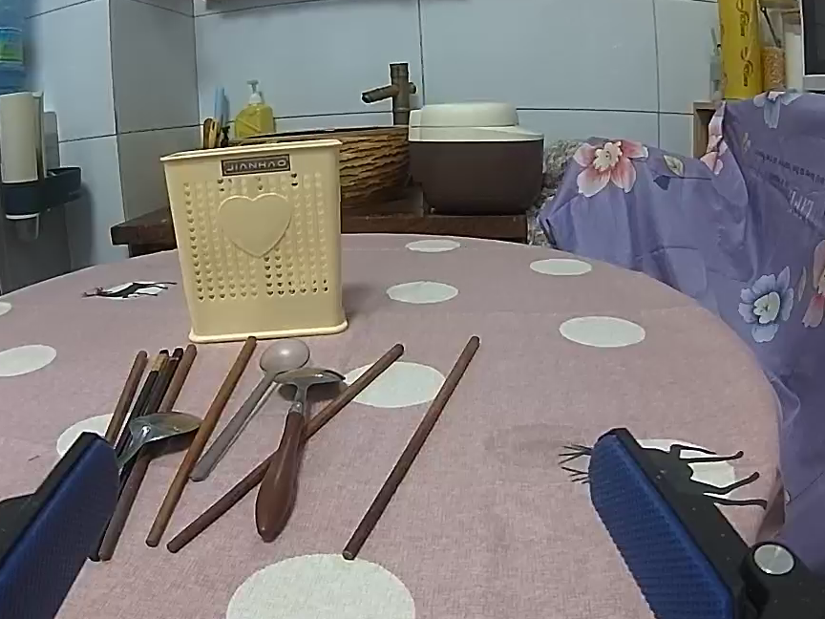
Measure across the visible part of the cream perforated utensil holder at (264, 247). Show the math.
Actual size: about 13.2 cm
Edge pixels: (177, 246), (340, 235)
Apparent size = sqrt((340 - 177)^2 + (246 - 235)^2) = 163 px
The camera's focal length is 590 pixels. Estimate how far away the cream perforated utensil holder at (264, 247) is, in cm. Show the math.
Distance = focal length * actual size / apparent size = 590 * 13.2 / 163 = 47.8 cm
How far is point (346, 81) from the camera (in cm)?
141.5
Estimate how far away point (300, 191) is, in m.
0.45
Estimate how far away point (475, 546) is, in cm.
22.8
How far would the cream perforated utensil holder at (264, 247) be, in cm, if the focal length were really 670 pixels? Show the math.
Distance = focal length * actual size / apparent size = 670 * 13.2 / 163 = 54.3 cm
